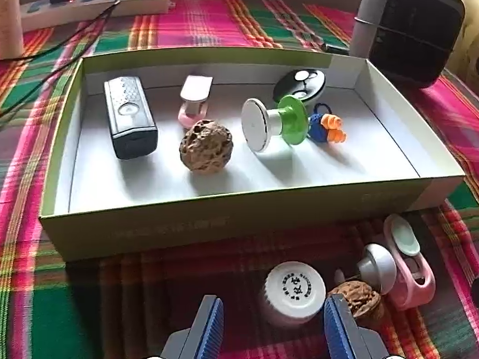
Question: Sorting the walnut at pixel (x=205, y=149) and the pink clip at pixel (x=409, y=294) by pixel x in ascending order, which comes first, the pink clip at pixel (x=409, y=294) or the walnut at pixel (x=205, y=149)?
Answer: the walnut

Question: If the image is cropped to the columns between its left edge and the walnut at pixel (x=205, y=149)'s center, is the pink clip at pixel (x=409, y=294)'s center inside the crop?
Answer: no

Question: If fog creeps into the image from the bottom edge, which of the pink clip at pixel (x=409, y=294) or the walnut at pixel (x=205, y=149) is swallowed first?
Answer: the pink clip

